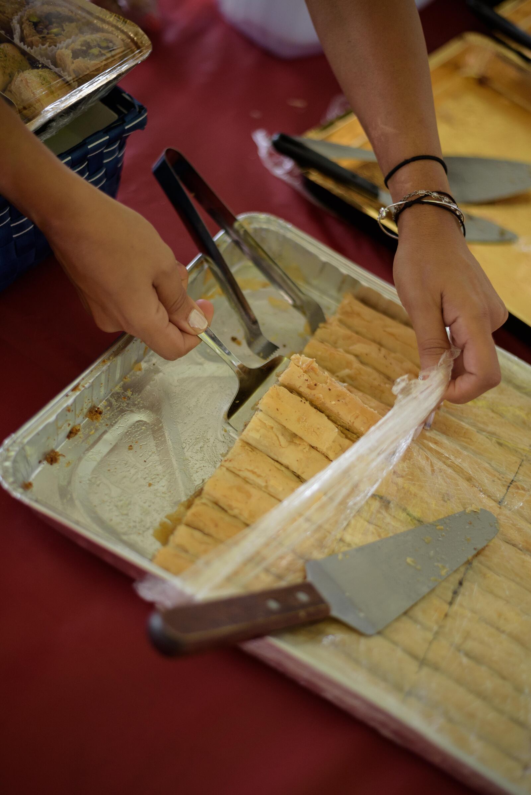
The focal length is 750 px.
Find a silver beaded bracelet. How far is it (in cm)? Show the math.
Position in the image: (424, 200)
Edges: (378, 213), (455, 203)
Size in pixels = √((455 - 378)² + (213 - 203)²) = 78 px
True size ≈ 6.0 cm
Depth = focal length × true size / size in pixels = 750 × 6.0 / 78 = 57.7 cm
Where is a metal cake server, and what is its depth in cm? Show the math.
Position in the image: (333, 588)
Edges: (154, 643), (495, 533)
Size in pixels = √((495 - 154)² + (643 - 533)²) = 358 px
True size ≈ 23.2 cm
Depth = focal length × true size / size in pixels = 750 × 23.2 / 358 = 48.6 cm
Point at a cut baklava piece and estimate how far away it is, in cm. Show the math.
Position in the image: (378, 328)
Edges: (339, 304), (419, 361)
Size in pixels = √((419 - 339)² + (361 - 304)²) = 98 px
True size ≈ 8.3 cm
Depth = focal length × true size / size in pixels = 750 × 8.3 / 98 = 63.5 cm
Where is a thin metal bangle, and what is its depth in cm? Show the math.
Position in the image: (422, 202)
Edges: (377, 217), (460, 210)
Size in pixels = √((460 - 377)² + (217 - 210)²) = 83 px
True size ≈ 6.3 cm
Depth = focal length × true size / size in pixels = 750 × 6.3 / 83 = 56.9 cm
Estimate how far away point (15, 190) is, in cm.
46.3
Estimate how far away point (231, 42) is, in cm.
84.3
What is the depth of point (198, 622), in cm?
39.1
